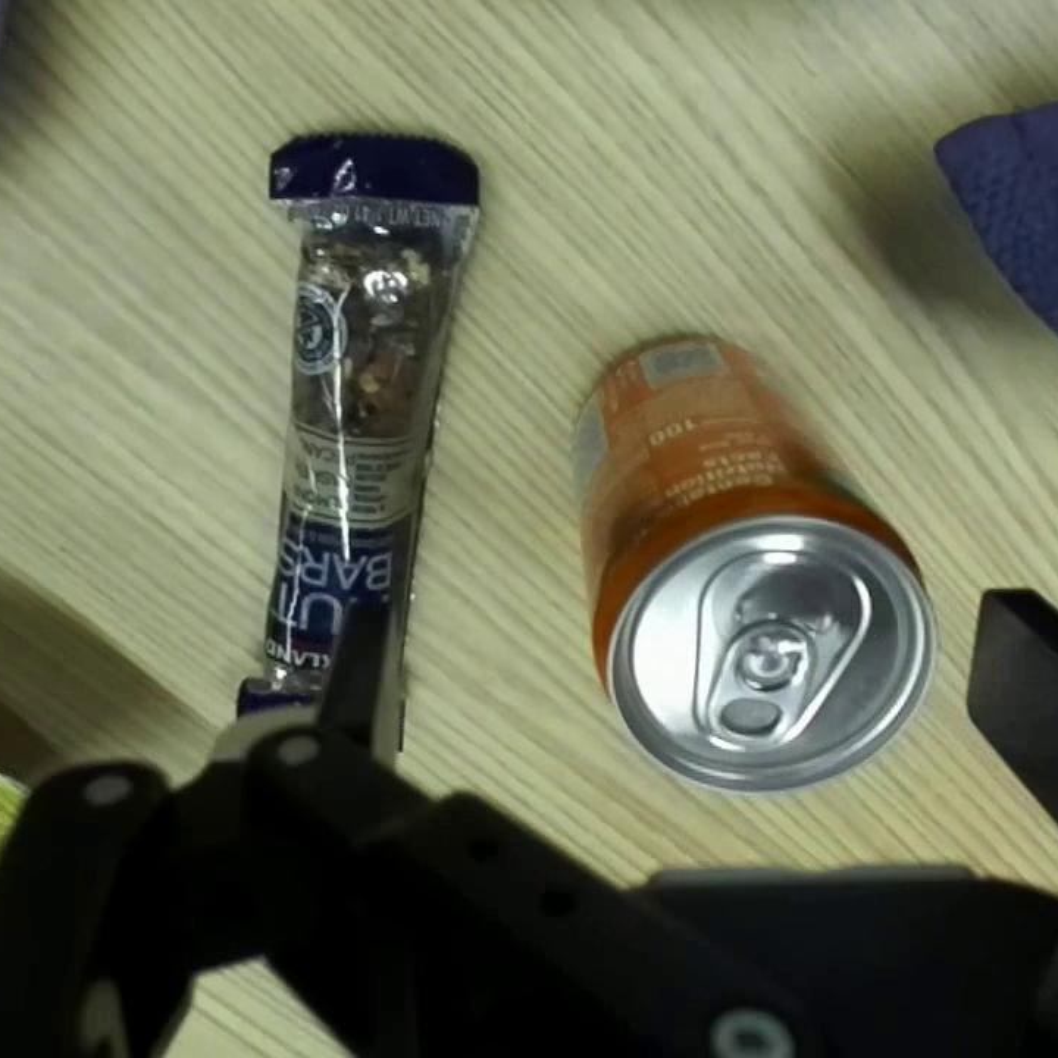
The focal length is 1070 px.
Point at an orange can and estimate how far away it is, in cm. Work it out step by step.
Location: (764, 637)
Edge pixels: (600, 675), (839, 479)
Apparent span = √((839 - 600)² + (675 - 479)²) = 309 px
Physical span ≈ 5.1 cm
Distance = focal length · physical span / apparent span = 1070 · 5.1 / 309 = 17.7 cm
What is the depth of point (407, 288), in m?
0.238
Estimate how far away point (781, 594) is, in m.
0.173
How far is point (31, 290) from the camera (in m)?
0.259
